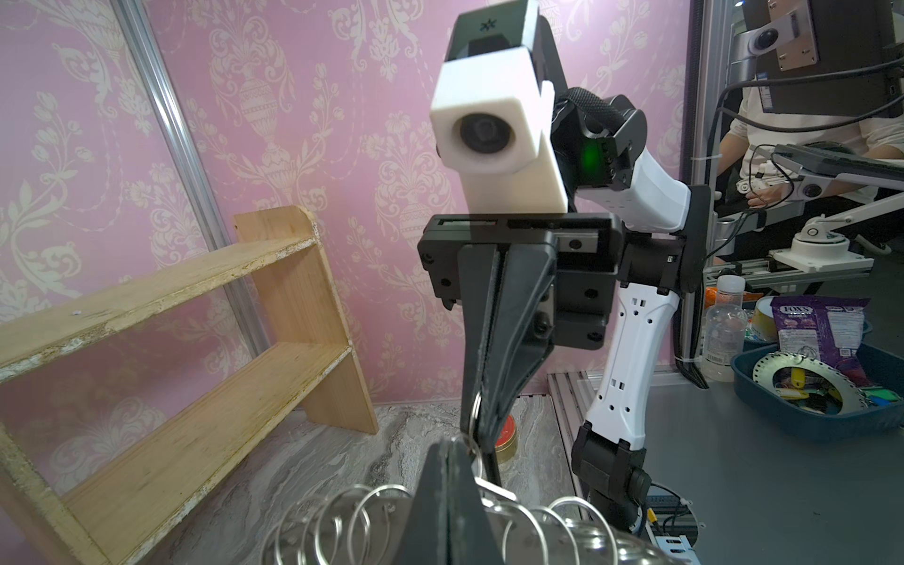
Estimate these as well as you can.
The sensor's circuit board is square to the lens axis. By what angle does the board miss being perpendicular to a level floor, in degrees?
approx. 21°
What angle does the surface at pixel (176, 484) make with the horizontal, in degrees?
approx. 2°
